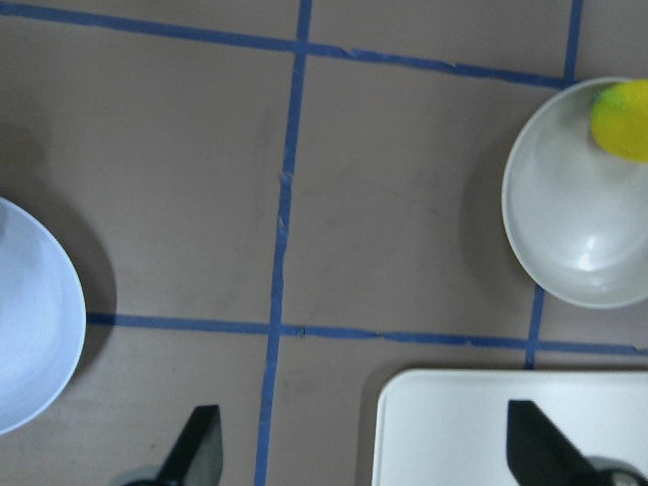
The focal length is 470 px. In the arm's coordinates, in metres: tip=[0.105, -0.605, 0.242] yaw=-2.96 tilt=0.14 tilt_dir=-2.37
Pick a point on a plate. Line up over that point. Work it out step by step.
Plate: at (574, 199)
Going straight down, the gripper lands at: (307, 301)
Gap right in the image ~ 0.242 m
Gap up in the image ~ 0.083 m
Image right, in the arm's axes = (cos(yaw), sin(yaw)) = (cos(-2.96), sin(-2.96)) = (-0.984, -0.181)
Image up, in the arm's axes = (-sin(yaw), cos(yaw)) = (0.181, -0.984)
Move = gap right * image right + gap up * image up = 0.242 * (-0.984, -0.181) + 0.083 * (0.181, -0.984) = (-0.223, -0.125) m
Target = tip + move = (0.105, -0.605) + (-0.223, -0.125) = (-0.118, -0.730) m
Distance to move = sqrt((-0.223)**2 + (-0.125)**2) = 0.256 m
Lined up to begin with (within 0.02 m)? 0.256 >= 0.02, so no
